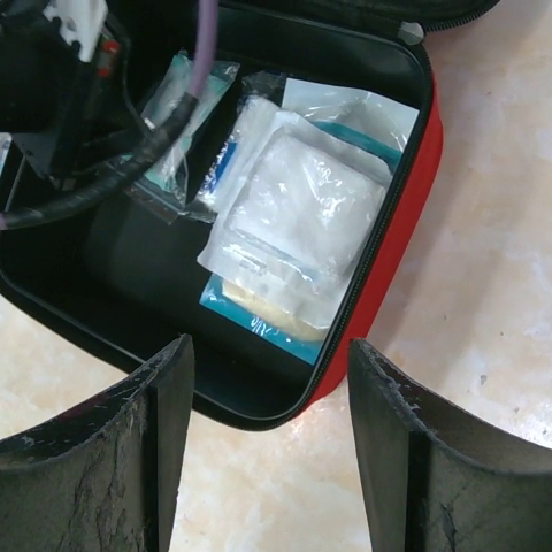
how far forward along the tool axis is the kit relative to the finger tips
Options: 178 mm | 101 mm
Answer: 178 mm
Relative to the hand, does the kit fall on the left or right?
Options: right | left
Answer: left
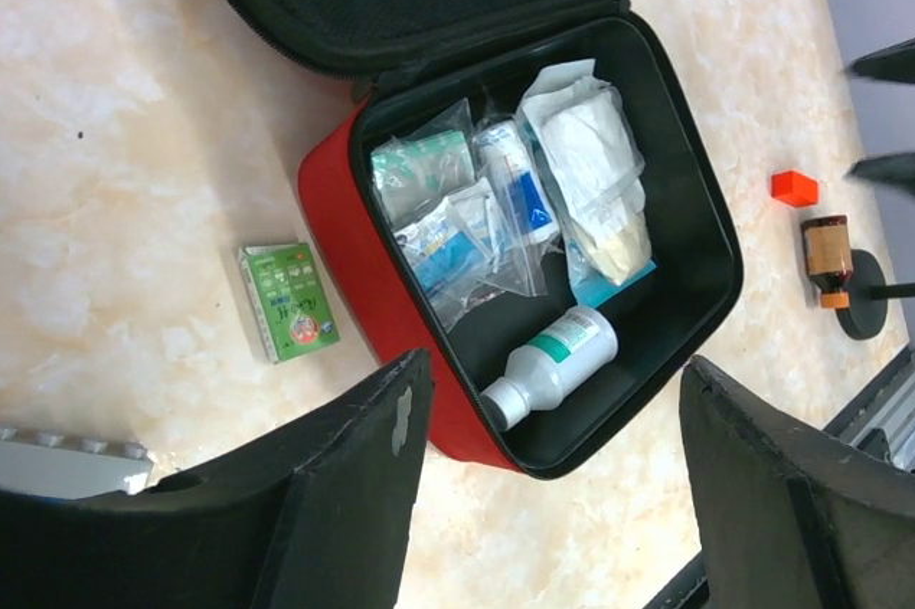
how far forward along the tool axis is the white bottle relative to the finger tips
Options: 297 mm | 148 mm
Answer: 148 mm
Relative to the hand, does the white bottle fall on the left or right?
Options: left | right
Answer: right
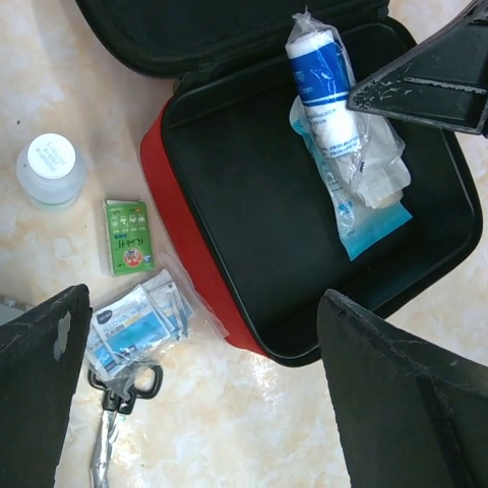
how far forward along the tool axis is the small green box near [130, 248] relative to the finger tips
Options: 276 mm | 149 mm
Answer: 149 mm
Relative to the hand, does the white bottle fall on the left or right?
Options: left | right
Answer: left
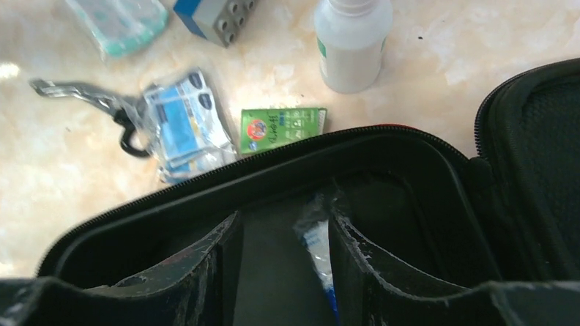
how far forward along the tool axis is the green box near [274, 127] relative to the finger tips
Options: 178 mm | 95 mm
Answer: 95 mm
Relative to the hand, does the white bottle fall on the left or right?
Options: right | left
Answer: right
